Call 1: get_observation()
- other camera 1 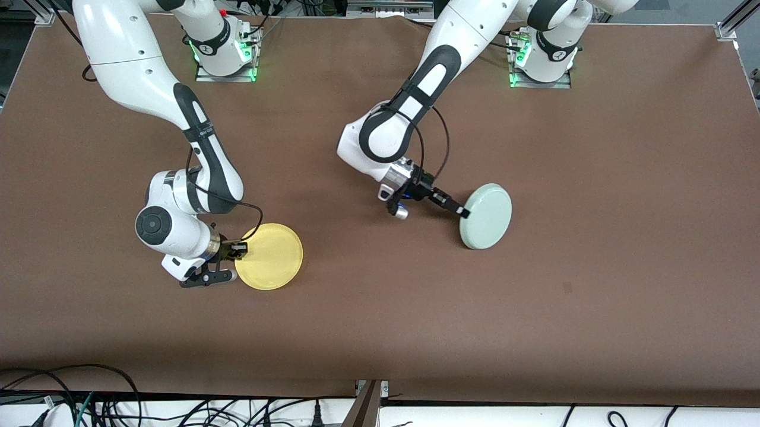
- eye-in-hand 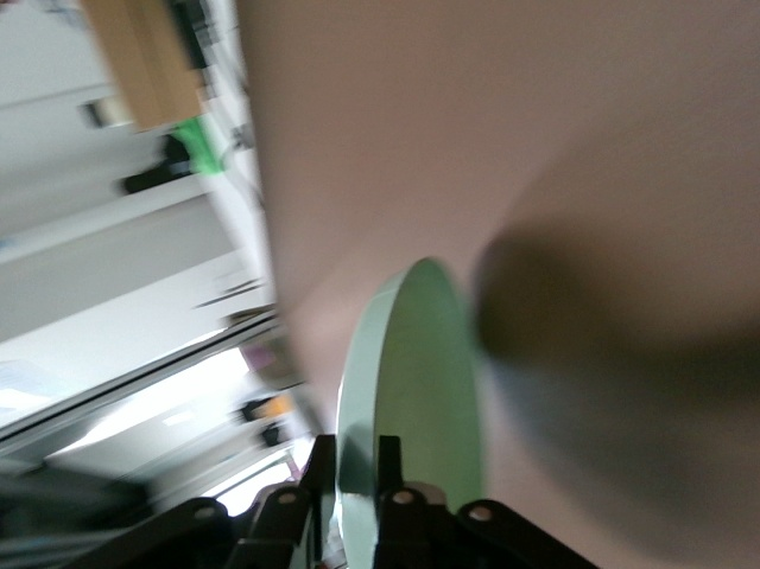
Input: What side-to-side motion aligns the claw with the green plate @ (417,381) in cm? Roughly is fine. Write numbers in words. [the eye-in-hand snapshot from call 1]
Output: right three centimetres
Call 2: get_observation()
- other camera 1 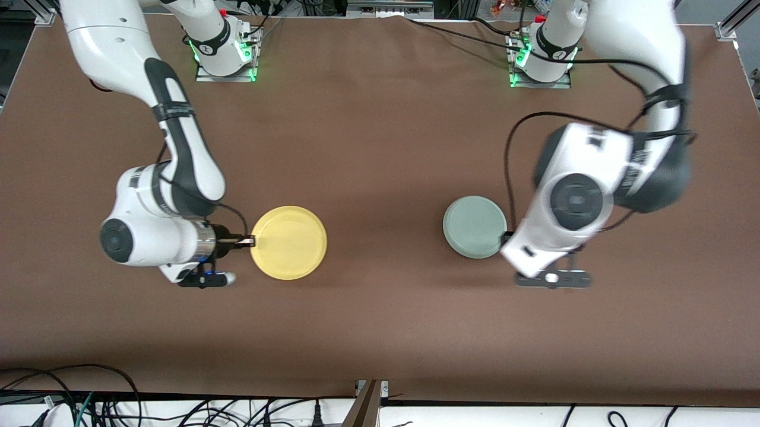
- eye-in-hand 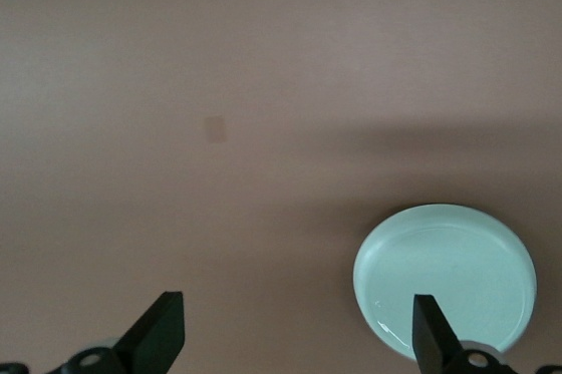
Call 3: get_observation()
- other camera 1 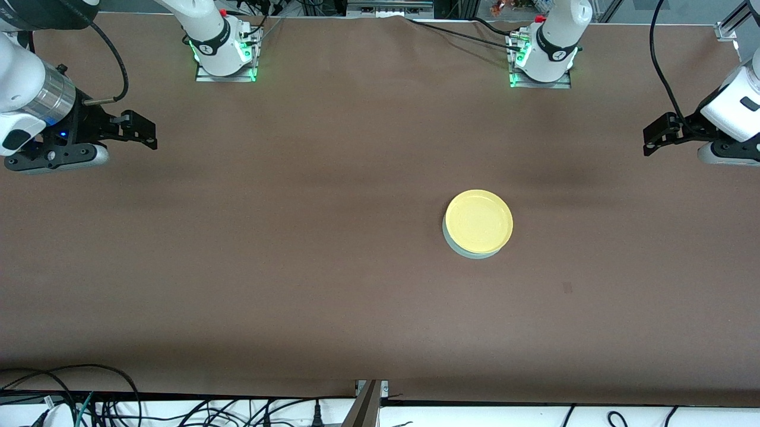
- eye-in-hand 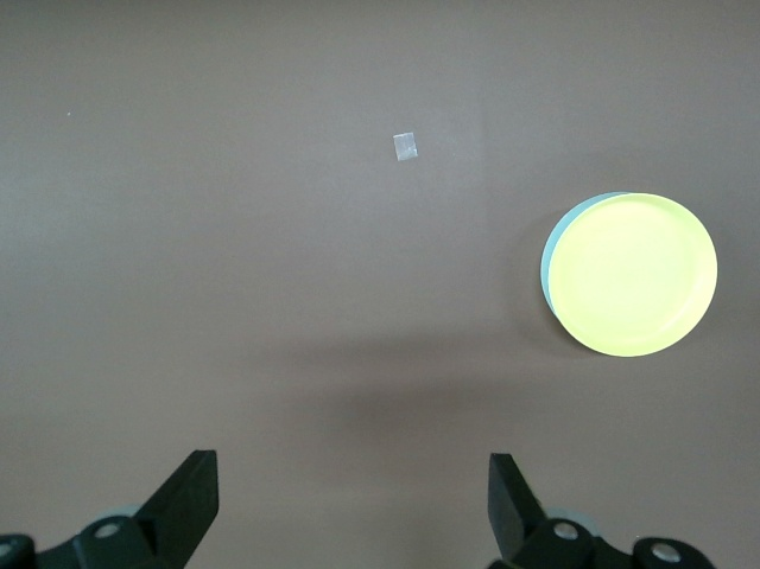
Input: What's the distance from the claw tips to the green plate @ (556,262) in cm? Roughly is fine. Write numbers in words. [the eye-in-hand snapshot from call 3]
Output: forty-two centimetres
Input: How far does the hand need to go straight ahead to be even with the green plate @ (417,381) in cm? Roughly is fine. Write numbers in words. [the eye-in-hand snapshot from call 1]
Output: eight centimetres
